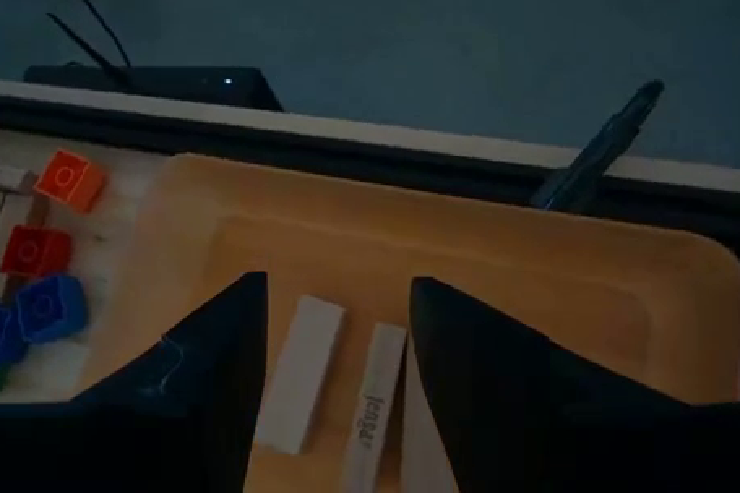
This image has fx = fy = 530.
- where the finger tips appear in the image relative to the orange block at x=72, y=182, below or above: below
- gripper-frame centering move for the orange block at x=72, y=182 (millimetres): left 158 / down 52
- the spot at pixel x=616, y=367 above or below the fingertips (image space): below
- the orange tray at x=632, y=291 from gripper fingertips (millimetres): 209
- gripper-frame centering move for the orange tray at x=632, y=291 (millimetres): right 151 / down 72
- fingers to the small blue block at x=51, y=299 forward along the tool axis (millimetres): 179
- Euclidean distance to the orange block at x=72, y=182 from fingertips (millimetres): 285
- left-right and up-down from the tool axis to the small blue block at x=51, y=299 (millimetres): left 158 / down 108
